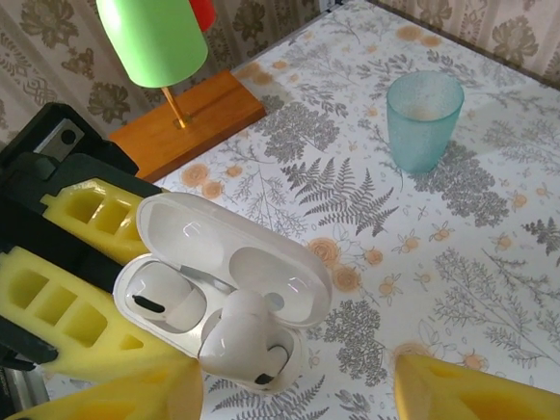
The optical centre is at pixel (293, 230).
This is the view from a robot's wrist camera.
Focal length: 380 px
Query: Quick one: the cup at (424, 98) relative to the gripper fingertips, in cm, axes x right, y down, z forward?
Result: [14.5, -18.3, 32.5]
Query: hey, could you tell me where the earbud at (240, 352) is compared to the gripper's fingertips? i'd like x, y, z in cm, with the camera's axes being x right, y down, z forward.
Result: [-1.4, -0.7, -0.4]
